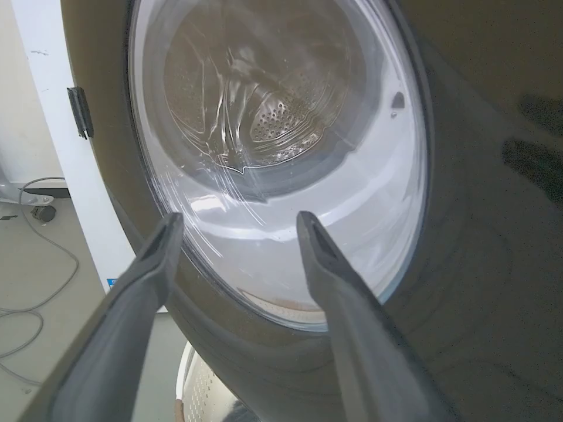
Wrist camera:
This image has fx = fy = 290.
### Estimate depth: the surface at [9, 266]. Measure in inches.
27.1 inches

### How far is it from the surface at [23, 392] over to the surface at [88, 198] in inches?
15.7 inches

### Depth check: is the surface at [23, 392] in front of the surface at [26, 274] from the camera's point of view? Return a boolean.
true

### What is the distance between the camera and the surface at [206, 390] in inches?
19.1 inches

